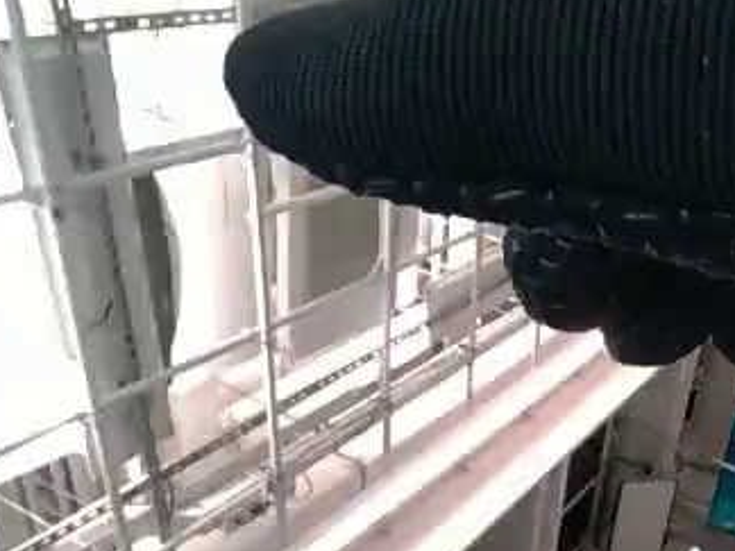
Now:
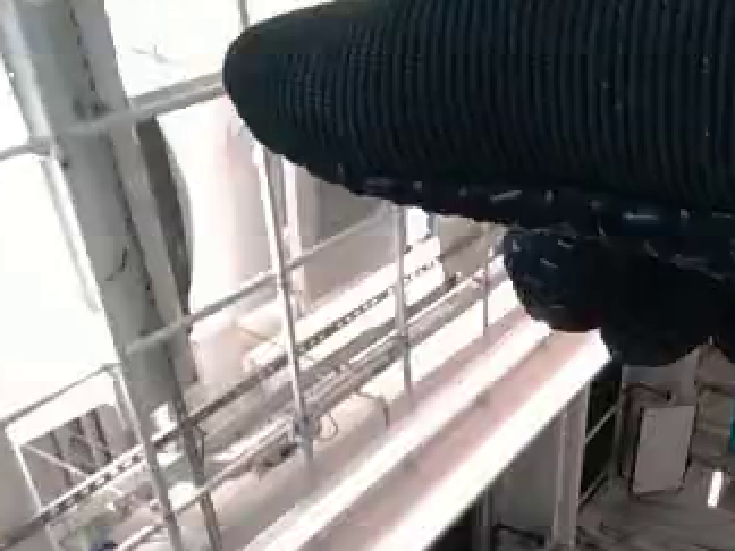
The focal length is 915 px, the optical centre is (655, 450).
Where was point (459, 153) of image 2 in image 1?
on the gripper
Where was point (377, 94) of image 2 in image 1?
on the gripper
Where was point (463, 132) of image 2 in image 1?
on the gripper
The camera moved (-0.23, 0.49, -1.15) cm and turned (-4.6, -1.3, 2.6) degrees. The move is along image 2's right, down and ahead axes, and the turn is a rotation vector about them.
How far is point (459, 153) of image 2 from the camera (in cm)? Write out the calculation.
Same point in image 1: it moves with the camera, so can't triangulate
Depth ≈ 7.6 cm
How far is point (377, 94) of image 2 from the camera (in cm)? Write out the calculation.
Same point in image 1: it moves with the camera, so can't triangulate
Depth ≈ 7.7 cm
